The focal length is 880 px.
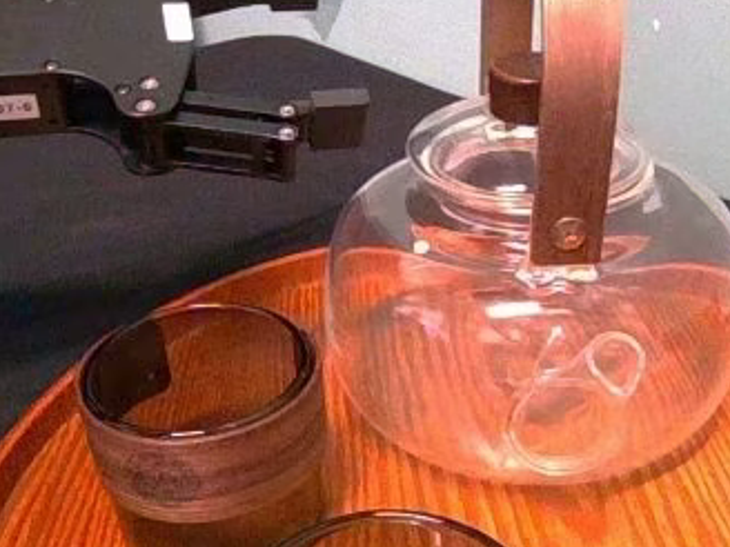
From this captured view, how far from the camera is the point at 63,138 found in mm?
612

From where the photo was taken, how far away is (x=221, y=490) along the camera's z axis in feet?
0.777

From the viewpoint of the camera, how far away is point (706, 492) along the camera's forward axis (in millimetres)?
273

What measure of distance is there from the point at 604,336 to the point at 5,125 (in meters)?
0.198

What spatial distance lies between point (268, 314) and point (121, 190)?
28.0 cm

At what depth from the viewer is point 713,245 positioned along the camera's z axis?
27.7 centimetres

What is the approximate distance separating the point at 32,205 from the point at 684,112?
0.372m

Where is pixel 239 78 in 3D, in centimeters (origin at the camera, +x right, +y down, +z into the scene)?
(-10.0, -15.4, 70.9)

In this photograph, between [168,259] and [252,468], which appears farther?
[168,259]

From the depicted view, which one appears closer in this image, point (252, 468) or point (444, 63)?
point (252, 468)

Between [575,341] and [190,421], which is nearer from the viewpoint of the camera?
[575,341]

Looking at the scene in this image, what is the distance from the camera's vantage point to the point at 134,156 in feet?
0.925

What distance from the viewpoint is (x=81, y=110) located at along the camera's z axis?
0.287 metres

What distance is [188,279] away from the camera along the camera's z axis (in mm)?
424

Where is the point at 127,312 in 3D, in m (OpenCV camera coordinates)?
(-0.109, 0.018, 0.403)

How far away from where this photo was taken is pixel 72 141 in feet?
1.991

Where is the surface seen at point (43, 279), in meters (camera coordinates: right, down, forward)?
(-0.161, 0.003, 0.437)

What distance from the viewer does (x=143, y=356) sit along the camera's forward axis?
0.279m

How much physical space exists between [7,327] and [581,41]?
29.5 cm

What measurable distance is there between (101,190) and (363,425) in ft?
0.935

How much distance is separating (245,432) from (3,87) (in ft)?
0.445

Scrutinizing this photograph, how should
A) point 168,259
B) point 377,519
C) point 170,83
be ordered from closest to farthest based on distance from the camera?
1. point 377,519
2. point 170,83
3. point 168,259

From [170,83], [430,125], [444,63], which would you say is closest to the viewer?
[170,83]
